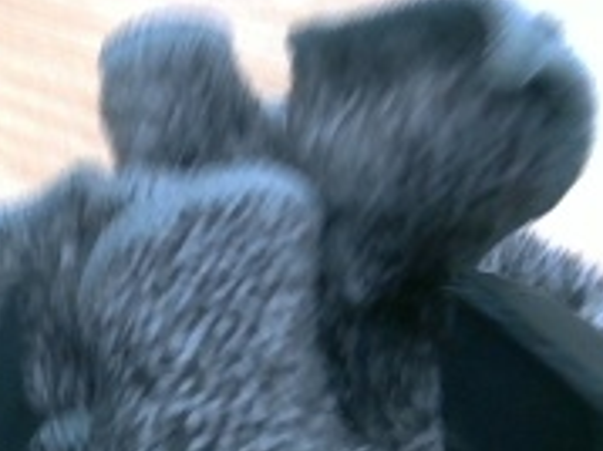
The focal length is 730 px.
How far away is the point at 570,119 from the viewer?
4.15 inches

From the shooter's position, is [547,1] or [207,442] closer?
[207,442]

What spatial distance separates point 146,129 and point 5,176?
0.073m

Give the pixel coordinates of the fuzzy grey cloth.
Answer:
(274, 378)

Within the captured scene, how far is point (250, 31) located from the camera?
0.208m

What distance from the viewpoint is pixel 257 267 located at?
0.276 ft

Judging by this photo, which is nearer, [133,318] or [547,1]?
[133,318]

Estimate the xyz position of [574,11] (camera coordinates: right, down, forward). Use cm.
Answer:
(7.6, -6.0, 22.9)

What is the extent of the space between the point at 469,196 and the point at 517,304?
2.1 centimetres

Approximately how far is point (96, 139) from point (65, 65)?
3.0cm

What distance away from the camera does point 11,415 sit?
8.3 centimetres

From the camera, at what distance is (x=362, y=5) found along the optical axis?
0.221 metres

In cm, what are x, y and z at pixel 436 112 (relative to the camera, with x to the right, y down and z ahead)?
(1.8, -1.6, 10.8)

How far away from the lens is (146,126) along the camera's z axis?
0.106m

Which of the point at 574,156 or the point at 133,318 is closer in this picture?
the point at 133,318

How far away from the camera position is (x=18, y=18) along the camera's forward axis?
0.660 feet

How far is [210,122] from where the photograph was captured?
10.7cm
